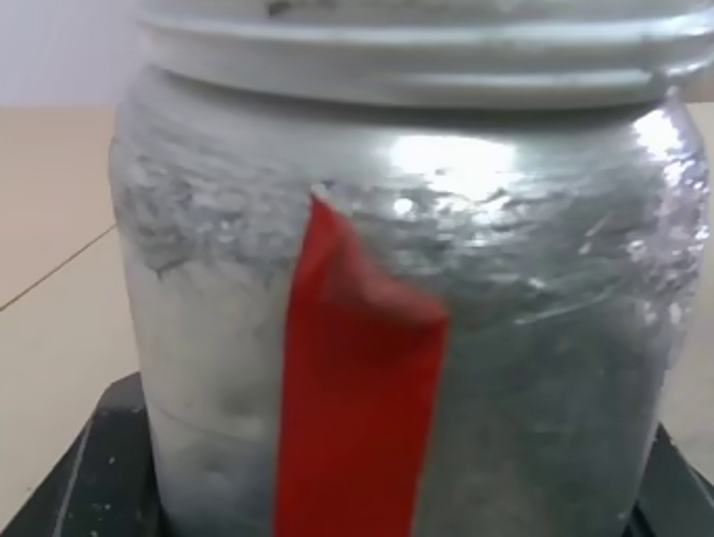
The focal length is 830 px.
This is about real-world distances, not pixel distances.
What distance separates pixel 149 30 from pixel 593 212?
0.110 ft

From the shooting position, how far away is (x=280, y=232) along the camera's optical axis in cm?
5.6

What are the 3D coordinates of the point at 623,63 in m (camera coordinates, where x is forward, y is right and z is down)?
(0.058, 0.017, -0.013)

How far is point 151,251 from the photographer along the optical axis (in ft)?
0.197

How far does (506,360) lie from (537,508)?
12 millimetres

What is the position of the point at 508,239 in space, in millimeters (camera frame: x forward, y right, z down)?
(56, 10, -2)

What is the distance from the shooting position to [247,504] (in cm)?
5.9

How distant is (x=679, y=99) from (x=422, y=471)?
0.034m

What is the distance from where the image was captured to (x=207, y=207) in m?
0.057

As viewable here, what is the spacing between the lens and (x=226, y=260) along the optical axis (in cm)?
5.7

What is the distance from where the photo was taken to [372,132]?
57mm

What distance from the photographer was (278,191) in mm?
56

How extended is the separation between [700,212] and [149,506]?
0.158ft

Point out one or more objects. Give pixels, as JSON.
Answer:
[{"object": "jar", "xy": [406, 314]}]

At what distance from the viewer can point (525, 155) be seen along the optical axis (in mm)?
58
